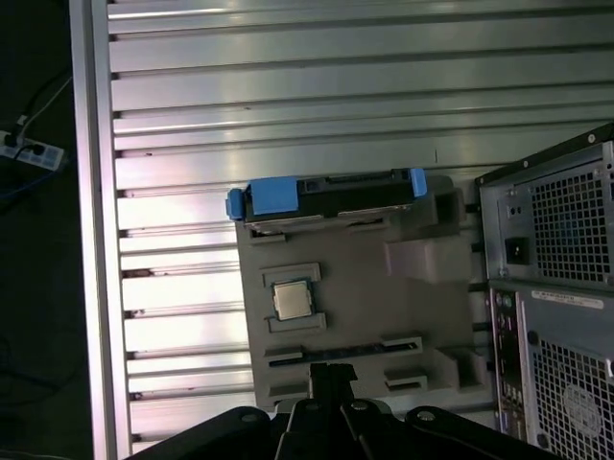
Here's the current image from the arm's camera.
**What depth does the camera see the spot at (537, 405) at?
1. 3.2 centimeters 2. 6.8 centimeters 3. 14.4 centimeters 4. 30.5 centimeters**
4

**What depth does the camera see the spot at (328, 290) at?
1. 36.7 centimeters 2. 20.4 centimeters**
1

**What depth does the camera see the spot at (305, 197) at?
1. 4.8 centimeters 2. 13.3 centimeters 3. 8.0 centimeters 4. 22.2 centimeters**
4

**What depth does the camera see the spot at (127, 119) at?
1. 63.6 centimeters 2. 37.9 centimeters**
2

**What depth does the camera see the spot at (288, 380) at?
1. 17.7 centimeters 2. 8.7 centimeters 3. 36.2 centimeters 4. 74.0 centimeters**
3

